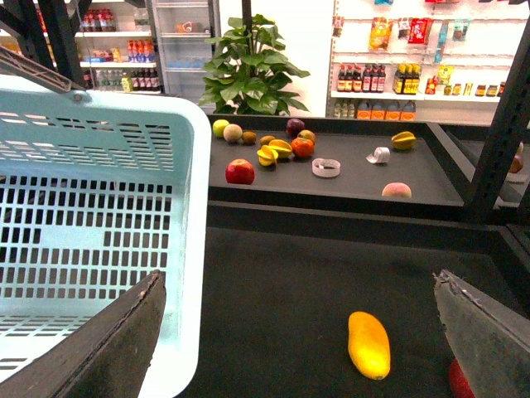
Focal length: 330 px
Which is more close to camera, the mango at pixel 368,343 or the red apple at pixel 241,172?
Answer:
For the mango at pixel 368,343 versus the red apple at pixel 241,172, closer to the camera is the mango.
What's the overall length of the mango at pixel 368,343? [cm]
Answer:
From one end to the other, the mango at pixel 368,343 is roughly 10.6 cm.
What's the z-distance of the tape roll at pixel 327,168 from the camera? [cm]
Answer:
The estimated depth of the tape roll at pixel 327,168 from the camera is 114.9 cm.
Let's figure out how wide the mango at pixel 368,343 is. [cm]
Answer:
The estimated width of the mango at pixel 368,343 is 6.5 cm.
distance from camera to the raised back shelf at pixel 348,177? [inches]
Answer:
The camera sees the raised back shelf at pixel 348,177 at a depth of 44.1 in.
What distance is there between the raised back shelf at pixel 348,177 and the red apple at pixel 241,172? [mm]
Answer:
The distance separating the raised back shelf at pixel 348,177 and the red apple at pixel 241,172 is roughly 365 mm.
